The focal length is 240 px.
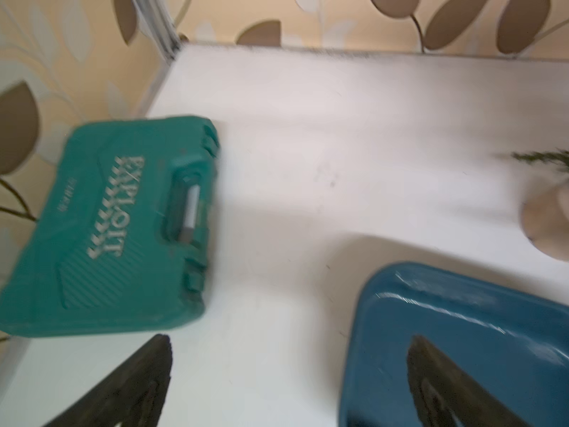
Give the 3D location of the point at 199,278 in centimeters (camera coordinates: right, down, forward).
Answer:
(-8.8, 6.4, 25.0)

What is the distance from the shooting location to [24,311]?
22.5 cm

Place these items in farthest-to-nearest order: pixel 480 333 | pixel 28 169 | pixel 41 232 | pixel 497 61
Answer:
pixel 497 61 > pixel 28 169 > pixel 41 232 > pixel 480 333

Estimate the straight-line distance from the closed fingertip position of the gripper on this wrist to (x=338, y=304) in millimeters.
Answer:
180

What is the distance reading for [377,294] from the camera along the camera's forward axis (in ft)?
0.837

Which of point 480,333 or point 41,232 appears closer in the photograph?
point 480,333

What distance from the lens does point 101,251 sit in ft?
0.813

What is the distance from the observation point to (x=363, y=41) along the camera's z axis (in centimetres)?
44.9

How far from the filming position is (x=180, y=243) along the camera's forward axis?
25.1cm

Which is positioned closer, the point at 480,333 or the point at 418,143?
the point at 480,333

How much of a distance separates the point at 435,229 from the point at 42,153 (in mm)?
504

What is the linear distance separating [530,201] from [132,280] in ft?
1.502

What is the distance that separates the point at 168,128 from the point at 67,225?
0.150 m

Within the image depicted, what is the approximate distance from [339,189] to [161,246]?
0.221 m

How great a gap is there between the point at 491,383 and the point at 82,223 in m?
0.439

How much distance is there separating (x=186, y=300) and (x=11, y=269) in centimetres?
24.3

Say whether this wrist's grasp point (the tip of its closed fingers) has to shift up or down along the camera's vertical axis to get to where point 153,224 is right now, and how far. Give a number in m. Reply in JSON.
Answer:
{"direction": "up", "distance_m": 0.039}

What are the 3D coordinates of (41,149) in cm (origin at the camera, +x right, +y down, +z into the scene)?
(-31.0, -7.6, 31.0)

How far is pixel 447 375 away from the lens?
71 mm

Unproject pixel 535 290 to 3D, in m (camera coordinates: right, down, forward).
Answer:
(0.272, 0.078, 0.251)

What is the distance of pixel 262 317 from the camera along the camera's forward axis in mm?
260

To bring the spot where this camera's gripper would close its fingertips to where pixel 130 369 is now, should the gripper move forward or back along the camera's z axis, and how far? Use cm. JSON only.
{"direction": "back", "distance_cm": 2.1}

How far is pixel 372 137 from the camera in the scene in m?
0.351

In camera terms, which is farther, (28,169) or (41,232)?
(28,169)

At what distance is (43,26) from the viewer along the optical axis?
29.0 centimetres

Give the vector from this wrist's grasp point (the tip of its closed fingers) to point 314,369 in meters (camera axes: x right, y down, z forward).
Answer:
(0.028, 0.095, 0.142)

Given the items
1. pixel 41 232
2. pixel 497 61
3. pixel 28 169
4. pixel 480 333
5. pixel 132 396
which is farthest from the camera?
pixel 497 61
